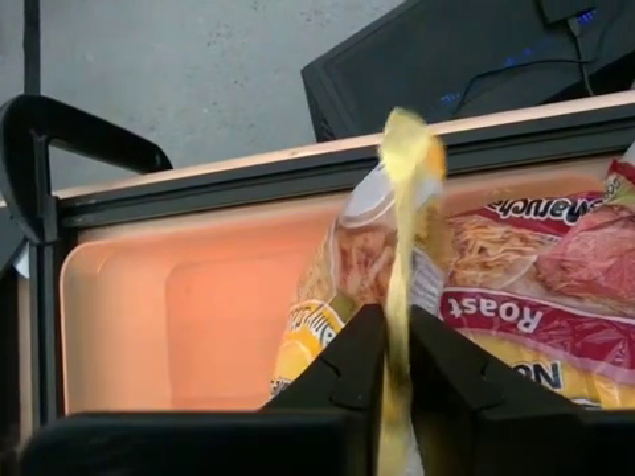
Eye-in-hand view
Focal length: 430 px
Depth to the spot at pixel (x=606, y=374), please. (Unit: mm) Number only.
116
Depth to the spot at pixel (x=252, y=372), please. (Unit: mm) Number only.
256
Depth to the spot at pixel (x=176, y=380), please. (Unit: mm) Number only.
269
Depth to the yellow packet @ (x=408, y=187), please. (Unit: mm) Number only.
102
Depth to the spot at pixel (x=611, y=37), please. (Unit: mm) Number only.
514
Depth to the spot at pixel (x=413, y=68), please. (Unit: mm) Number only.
598
